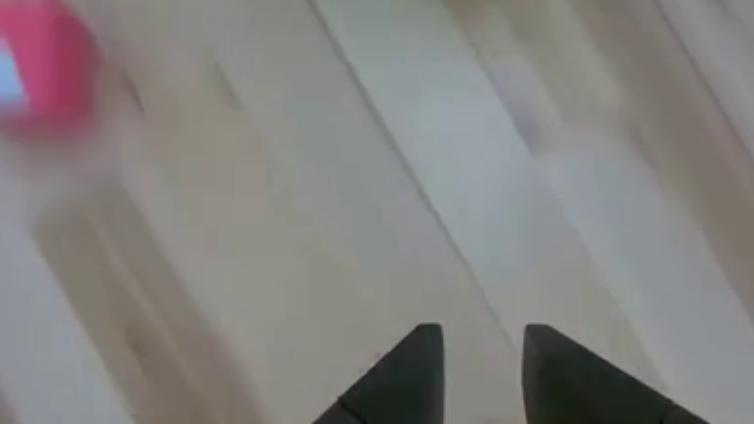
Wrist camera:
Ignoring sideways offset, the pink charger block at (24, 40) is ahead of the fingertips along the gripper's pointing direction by 11.9 cm.
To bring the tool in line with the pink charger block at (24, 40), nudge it left.
